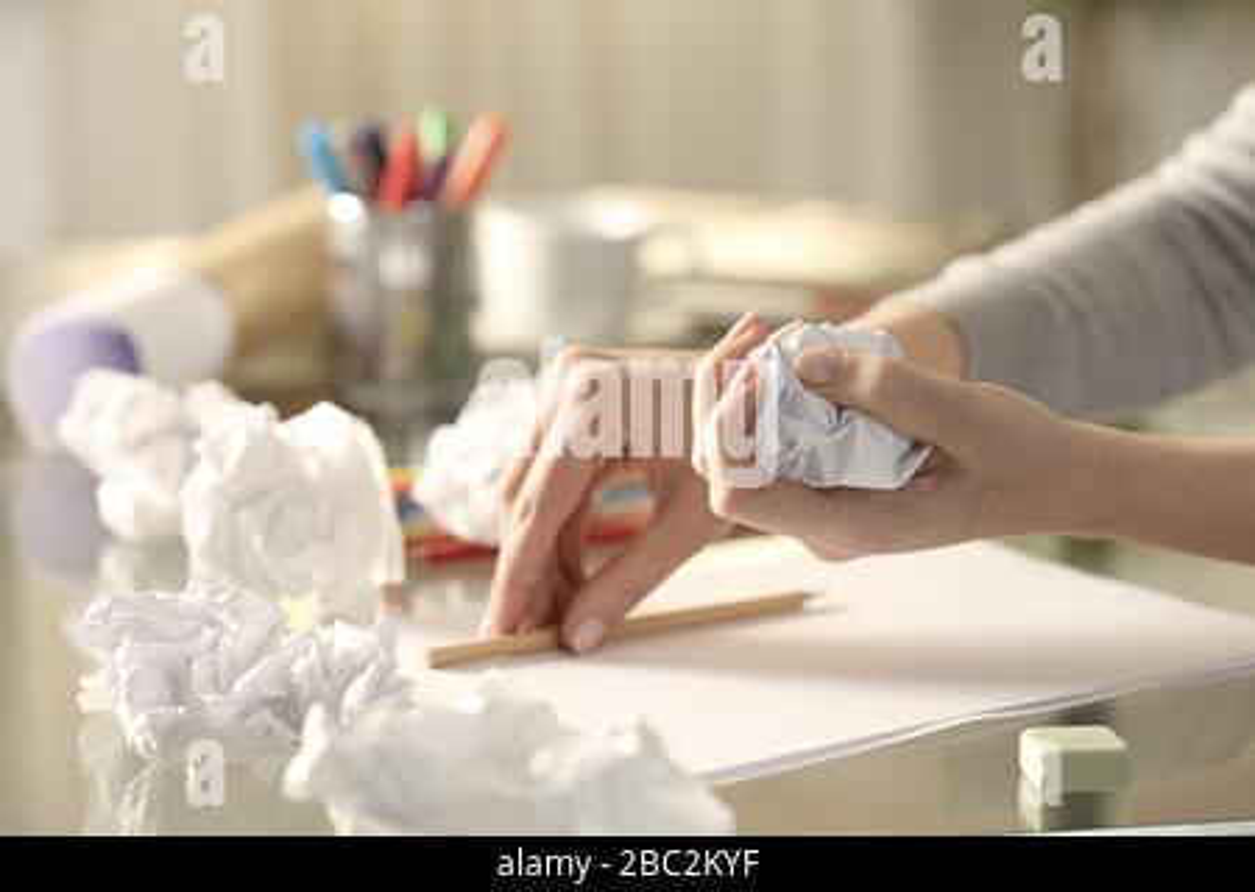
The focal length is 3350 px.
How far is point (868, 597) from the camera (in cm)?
118.4
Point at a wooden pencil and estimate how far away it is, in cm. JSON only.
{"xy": [617, 631], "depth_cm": 113.9}
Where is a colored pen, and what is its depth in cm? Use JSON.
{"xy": [475, 160], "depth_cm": 166.7}
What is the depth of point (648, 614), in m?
1.155
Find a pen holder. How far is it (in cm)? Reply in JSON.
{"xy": [400, 313], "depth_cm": 160.2}
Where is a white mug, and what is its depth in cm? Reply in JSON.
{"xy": [556, 271], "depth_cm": 169.1}
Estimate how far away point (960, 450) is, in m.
1.044
